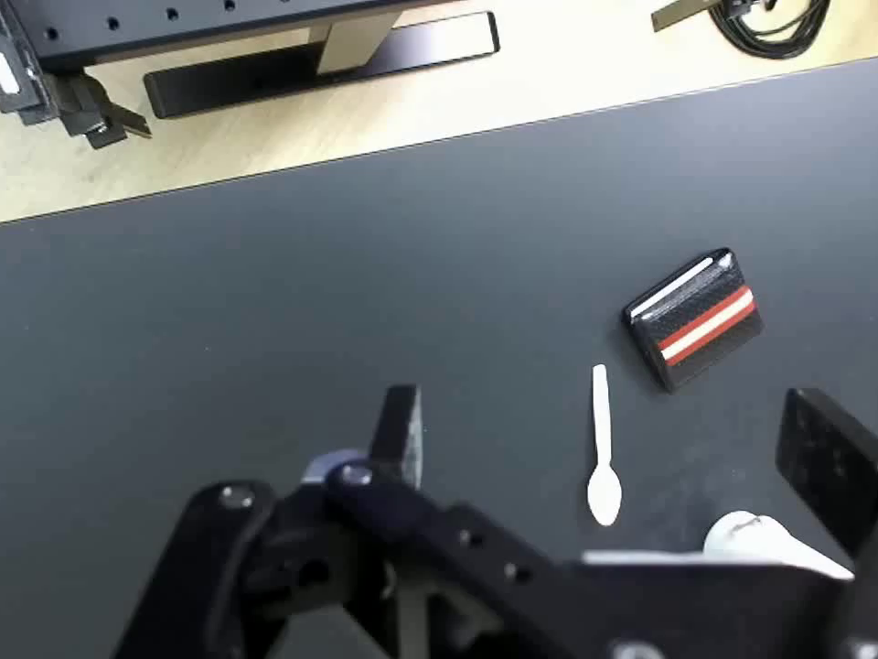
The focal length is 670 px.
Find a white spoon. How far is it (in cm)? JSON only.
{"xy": [603, 481], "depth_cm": 61.1}
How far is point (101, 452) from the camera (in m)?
0.50
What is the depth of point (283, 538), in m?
0.11
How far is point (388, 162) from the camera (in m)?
0.51
